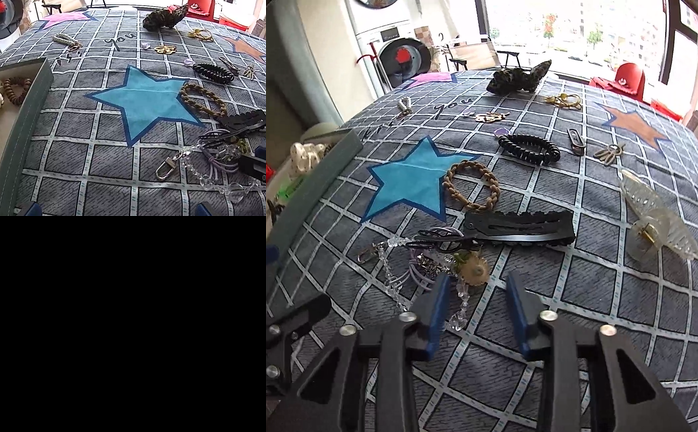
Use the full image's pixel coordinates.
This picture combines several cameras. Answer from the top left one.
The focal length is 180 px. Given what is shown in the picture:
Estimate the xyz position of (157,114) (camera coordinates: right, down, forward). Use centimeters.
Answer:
(2.6, 0.7, 20.0)

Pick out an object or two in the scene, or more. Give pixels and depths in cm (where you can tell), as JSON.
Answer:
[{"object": "brown spiral tie", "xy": [17, 90]}, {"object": "grey-rimmed tray", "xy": [32, 112], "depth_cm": 17.5}]

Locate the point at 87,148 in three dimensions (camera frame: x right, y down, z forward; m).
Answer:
(-0.042, 0.037, 0.167)

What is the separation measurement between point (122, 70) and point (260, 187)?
0.730 ft

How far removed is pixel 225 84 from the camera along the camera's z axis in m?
0.255

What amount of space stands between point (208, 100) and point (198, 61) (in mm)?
97

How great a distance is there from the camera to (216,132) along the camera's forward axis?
0.591 feet

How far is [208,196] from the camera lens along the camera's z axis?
136 mm

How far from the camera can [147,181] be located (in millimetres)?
146

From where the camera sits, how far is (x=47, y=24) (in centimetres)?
44.1

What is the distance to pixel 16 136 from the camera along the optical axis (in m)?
0.139

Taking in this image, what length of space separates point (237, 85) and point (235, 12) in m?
1.819

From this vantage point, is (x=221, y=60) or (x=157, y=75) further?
(x=221, y=60)

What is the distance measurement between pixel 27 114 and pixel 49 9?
4.928 feet

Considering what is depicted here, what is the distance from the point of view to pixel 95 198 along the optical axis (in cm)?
13.3

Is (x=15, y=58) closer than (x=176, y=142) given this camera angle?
No

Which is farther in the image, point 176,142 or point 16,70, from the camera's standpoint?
point 16,70

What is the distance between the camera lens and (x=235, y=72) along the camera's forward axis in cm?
28.6
